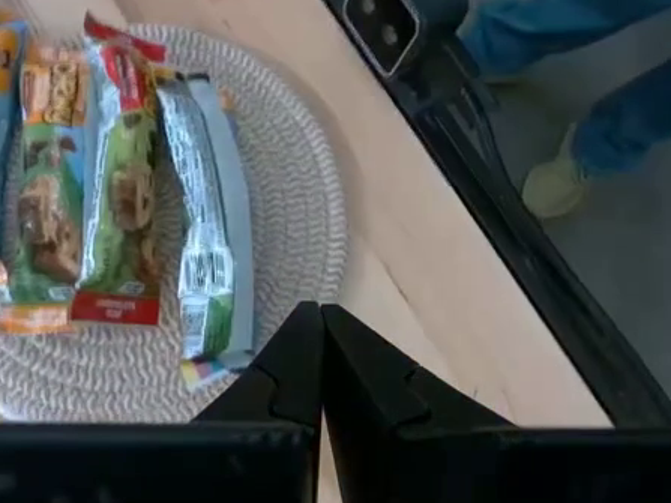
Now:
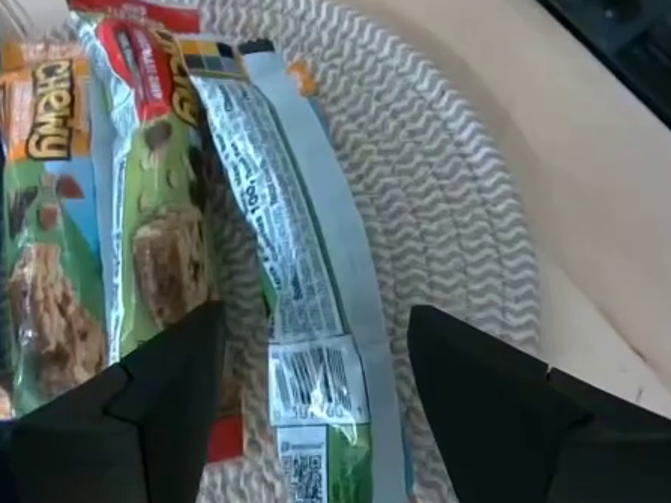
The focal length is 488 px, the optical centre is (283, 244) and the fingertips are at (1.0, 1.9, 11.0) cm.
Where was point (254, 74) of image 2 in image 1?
[195, 93]
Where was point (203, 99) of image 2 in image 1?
[162, 104]
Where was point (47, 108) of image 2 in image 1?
[59, 93]
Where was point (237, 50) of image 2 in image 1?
[187, 77]
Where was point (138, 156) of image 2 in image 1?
[119, 131]
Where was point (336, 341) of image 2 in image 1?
[221, 249]
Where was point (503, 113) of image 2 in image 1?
[346, 143]
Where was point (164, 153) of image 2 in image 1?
[134, 132]
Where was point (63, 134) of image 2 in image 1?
[68, 110]
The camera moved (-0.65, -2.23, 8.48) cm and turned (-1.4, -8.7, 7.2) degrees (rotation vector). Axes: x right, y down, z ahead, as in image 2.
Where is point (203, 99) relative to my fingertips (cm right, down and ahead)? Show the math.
Same point in image 1: (162, 104)
Lens distortion: small
Without the rotation = (162, 104) rotated by (1.4, 8.7, -7.2) degrees = (221, 107)
Shift in x = 221 - 203 = 18 px
Pixels from centre = 221 - 283 = -62 px
Depth = (focal length * move right - pixels from centre * move ahead) / shift = (488 * (-0.65) - (-62) * 8.48) / 18 = (-317.2 - (-525.76)) / 18 = 208.56 / 18 = 11.6 cm
Right of the camera = (x - centre x) * depth / focal length = (203 - 283) * 11.6 / 488 = -1.9 cm
Down from the camera = (y - centre y) * depth / focal length = (99 - 244) * 11.6 / 488 = -3.4 cm
From the fingertips = (right, down, depth) - fingertips = (-1.9, -3.4, 11.6) - (1.0, 1.9, 11.0) = (-2.9, -5.3, 0.6) cm
Would the fingertips close on that exact spot? no
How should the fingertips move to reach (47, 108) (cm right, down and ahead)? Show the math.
Same point in image 1: (59, 93)
Lens distortion: small
Without the rotation = (59, 93) rotated by (1.4, 8.7, -7.2) degrees = (126, 112)
Shift in x = 126 - 47 = 79 px
Pixels from centre = 126 - 283 = -157 px
Depth = (focal length * move right - pixels from centre * move ahead) / shift = (488 * (-0.65) - (-157) * 8.48) / 79 = (-317.2 - (-1331.36)) / 79 = 1014.16 / 79 = 12.8 cm
Right of the camera = (x - centre x) * depth / focal length = (47 - 283) * 12.8 / 488 = -6.2 cm
Down from the camera = (y - centre y) * depth / focal length = (108 - 244) * 12.8 / 488 = -3.6 cm
From the fingertips = (right, down, depth) - fingertips = (-6.2, -3.6, 12.8) - (1.0, 1.9, 11.0) = (-7.2, -5.5, 1.8) cm
Would the fingertips close on that exact spot? no
